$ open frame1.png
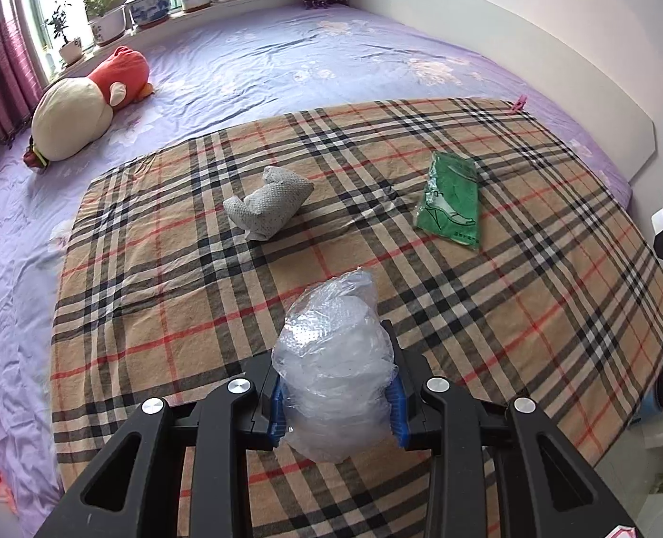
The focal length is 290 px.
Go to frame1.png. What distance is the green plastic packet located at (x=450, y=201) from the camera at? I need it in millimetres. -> approximately 190 millimetres
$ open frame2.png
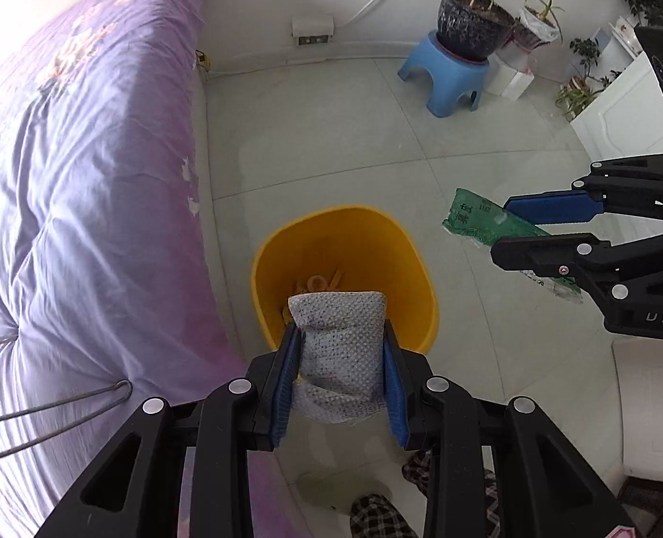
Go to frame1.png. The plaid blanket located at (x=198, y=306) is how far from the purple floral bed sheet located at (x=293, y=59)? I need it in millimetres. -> approximately 1050 millimetres
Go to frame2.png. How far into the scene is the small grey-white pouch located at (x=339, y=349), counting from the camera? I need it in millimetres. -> approximately 100 millimetres
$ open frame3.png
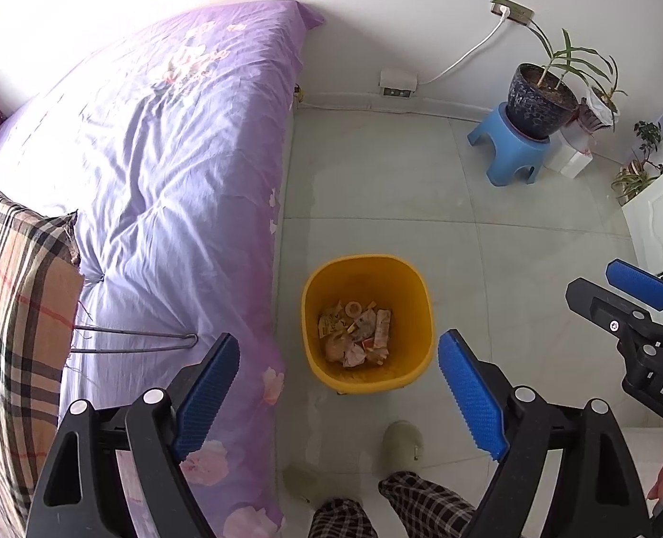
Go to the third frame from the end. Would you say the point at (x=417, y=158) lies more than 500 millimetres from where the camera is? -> nope
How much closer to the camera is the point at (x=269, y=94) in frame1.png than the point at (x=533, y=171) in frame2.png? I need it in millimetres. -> 172 millimetres
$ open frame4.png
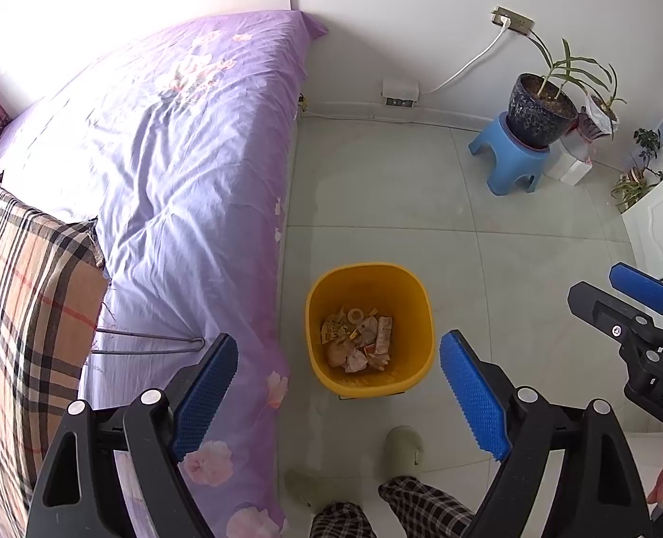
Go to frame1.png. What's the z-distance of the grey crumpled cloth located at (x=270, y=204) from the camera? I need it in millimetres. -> approximately 166 millimetres
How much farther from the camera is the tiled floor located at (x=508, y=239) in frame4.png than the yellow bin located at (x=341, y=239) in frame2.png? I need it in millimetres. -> 468 millimetres
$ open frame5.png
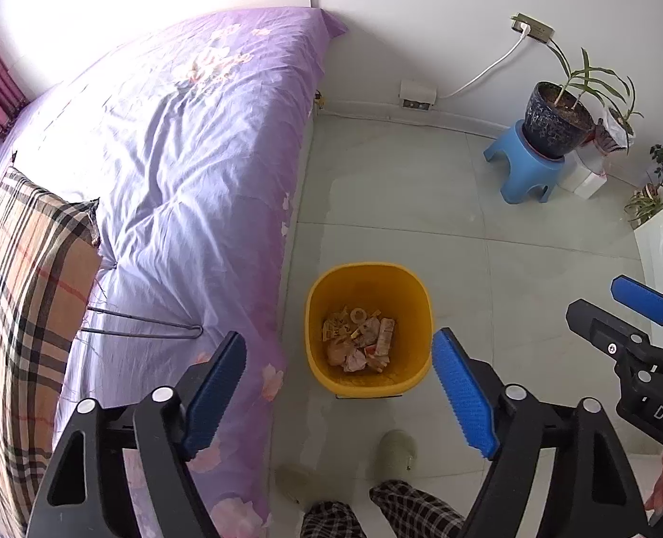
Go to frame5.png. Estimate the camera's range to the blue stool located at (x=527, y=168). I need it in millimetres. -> approximately 819 millimetres
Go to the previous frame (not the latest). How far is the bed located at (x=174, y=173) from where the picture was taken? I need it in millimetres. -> approximately 448 millimetres
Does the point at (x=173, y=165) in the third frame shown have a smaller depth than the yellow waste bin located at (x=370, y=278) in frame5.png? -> yep
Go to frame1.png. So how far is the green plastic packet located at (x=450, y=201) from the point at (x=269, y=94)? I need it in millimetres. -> approximately 747 millimetres
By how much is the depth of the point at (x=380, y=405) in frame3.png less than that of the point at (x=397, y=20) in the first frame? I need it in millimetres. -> 368 millimetres
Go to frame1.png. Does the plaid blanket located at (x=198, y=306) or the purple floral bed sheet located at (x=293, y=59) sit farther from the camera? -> the purple floral bed sheet
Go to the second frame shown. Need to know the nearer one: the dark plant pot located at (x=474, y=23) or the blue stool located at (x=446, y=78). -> the dark plant pot
